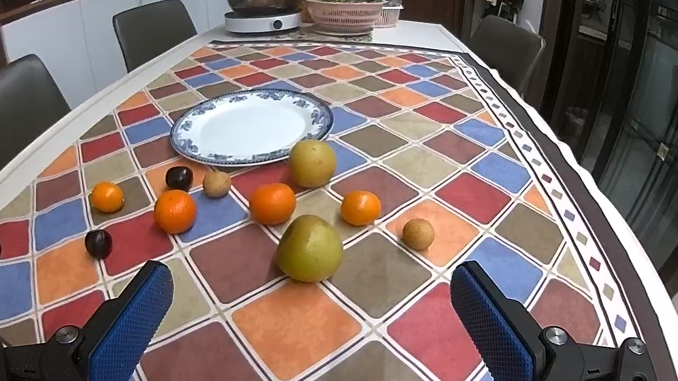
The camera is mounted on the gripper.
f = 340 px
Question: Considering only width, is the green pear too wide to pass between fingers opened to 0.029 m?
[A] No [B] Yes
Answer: B

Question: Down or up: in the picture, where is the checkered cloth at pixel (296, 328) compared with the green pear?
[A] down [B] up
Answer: A

